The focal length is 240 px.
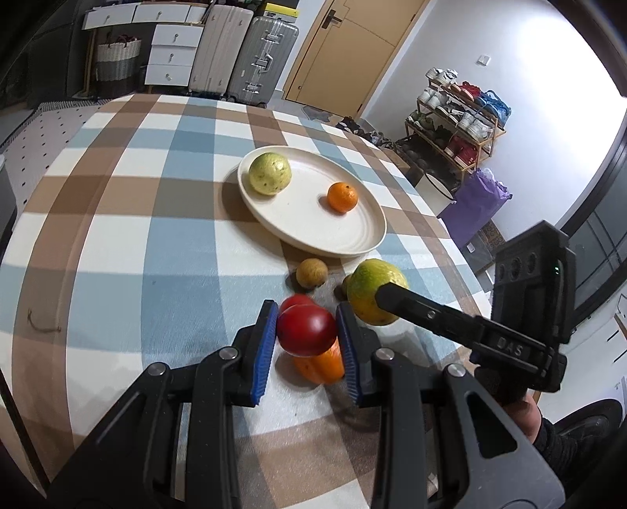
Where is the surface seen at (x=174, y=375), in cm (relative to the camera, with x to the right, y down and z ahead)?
(-4.6, 4.6, 6.6)

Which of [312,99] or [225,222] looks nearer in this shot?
[225,222]

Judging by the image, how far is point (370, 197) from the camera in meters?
0.34

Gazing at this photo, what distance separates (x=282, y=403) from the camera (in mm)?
145

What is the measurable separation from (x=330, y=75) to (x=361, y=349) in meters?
2.60

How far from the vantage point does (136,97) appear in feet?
1.09

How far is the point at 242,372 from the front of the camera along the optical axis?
0.07 metres

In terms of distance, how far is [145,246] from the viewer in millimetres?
177

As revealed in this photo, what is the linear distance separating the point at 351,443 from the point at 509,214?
169.9 cm

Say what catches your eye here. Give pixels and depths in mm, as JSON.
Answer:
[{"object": "red fruit", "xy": [308, 331], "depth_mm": 110}, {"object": "small brown fruit", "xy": [311, 273], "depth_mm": 208}, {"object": "yellow-green fruit", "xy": [270, 173], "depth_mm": 247}, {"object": "cream plate", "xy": [313, 227], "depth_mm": 279}, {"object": "checked tablecloth", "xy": [117, 234], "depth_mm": 169}, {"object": "orange fruit", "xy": [319, 368], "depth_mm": 150}]

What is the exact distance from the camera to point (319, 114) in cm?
215.4

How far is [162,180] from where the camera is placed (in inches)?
9.15

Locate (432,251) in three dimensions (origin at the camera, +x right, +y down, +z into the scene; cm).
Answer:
(21.8, 1.1, 37.6)

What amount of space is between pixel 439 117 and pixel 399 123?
607 millimetres

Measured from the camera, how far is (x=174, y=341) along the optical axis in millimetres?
142

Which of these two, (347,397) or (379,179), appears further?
(379,179)

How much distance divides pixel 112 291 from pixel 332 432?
0.654 ft

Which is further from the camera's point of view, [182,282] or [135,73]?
[135,73]
